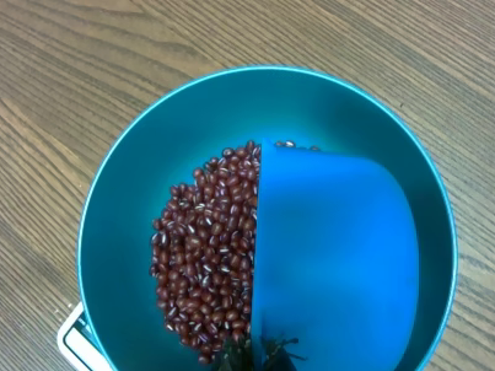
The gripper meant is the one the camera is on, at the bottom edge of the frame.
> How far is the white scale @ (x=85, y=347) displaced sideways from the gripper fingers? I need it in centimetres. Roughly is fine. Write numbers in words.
Twelve centimetres left.
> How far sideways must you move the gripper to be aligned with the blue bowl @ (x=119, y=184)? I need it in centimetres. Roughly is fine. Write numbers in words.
Seven centimetres left.
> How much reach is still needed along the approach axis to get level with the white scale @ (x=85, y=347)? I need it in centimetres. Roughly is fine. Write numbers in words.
Thirteen centimetres.
